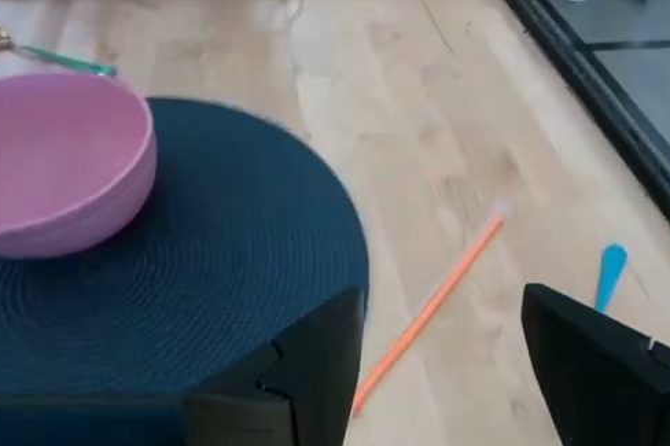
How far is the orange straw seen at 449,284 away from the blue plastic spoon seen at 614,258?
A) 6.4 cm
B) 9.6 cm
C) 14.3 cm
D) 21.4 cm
C) 14.3 cm
